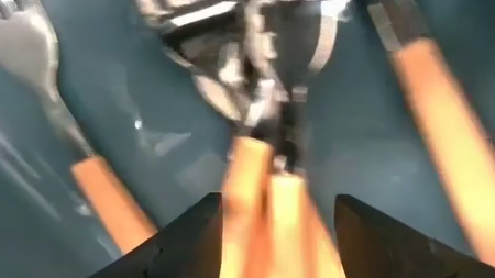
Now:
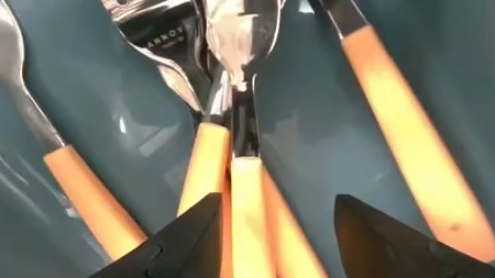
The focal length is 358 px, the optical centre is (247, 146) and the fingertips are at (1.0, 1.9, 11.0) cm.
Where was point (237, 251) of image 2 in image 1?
[277, 276]
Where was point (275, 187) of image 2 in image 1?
[315, 209]
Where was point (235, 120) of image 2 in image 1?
[277, 135]
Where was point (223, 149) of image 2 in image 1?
[262, 166]
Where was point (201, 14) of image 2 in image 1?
[245, 22]
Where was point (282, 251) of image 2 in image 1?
out of view
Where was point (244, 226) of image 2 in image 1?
[281, 250]
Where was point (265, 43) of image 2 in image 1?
[313, 54]
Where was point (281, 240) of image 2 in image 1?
[318, 267]
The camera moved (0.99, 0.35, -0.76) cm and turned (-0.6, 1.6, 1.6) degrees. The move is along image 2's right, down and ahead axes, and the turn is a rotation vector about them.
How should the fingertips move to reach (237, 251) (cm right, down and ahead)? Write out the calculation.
Match in image 1: (277, 276)
Lens distortion: small
Corrected for the turn = (277, 276) rotated by (0.6, -1.6, -1.6) degrees = (270, 271)
Disparity in x = 270 - 237 = 33 px
Pixels from centre = 270 - 247 = 23 px
Depth = (focal length * move right - pixels from centre * move ahead) / disparity = (358 * 0.99 - 23 * (-0.76)) / 33 = (354.42 - (-17.48)) / 33 = 371.9 / 33 = 11.3 cm
Right of the camera = (x - centre x) * depth / focal length = (237 - 247) * 11.3 / 358 = -0.3 cm
Down from the camera = (y - centre y) * depth / focal length = (251 - 146) * 11.3 / 358 = 3.3 cm
From the fingertips = (right, down, depth) - fingertips = (-0.3, 3.3, 11.3) - (1.0, 1.9, 11.0) = (-1.3, 1.4, 0.3) cm
Between the fingers? maybe
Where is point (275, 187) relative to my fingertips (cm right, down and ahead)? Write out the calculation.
Match in image 1: (315, 209)
Lens distortion: small
Corrected for the turn = (315, 209) rotated by (0.6, -1.6, -1.6) degrees = (306, 203)
Disparity in x = 306 - 275 = 31 px
Pixels from centre = 306 - 247 = 59 px
Depth = (focal length * move right - pixels from centre * move ahead) / disparity = (358 * 0.99 - 59 * (-0.76)) / 31 = (354.42 - (-44.84)) / 31 = 399.26 / 31 = 12.9 cm
Right of the camera = (x - centre x) * depth / focal length = (275 - 247) * 12.9 / 358 = 1.0 cm
Down from the camera = (y - centre y) * depth / focal length = (187 - 146) * 12.9 / 358 = 1.5 cm
From the fingertips = (right, down, depth) - fingertips = (1.0, 1.5, 12.9) - (1.0, 1.9, 11.0) = (0.0, -0.4, 1.9) cm
Between the fingers? no
